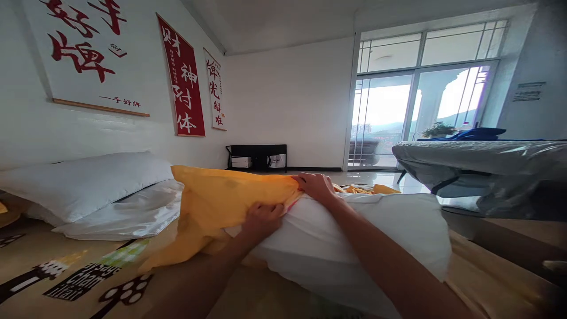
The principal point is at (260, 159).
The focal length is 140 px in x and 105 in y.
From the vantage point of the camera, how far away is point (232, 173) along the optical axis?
1.392ft

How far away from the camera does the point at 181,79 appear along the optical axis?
1.577 metres

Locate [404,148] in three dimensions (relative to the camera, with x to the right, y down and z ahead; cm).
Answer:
(135.7, -13.8, 130.1)

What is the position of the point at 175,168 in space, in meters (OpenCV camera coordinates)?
(-0.260, 0.038, 0.419)

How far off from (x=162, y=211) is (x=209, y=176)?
1.555ft

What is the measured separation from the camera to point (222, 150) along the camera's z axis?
8.225 ft

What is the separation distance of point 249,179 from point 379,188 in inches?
28.01

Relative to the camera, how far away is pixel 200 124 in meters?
1.961

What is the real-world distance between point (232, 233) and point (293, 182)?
23.1 centimetres

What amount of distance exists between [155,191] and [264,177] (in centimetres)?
75.5

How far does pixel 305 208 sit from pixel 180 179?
1.203 feet

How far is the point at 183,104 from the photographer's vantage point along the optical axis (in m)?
1.633

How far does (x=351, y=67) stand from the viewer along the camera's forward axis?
86.19 inches

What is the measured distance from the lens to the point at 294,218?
31.9cm

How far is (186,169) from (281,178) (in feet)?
0.937

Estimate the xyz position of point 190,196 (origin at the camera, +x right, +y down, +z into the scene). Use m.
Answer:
(-0.205, 0.148, 0.405)

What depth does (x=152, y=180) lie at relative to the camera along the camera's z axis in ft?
2.903

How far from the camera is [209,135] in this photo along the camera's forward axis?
2130 mm
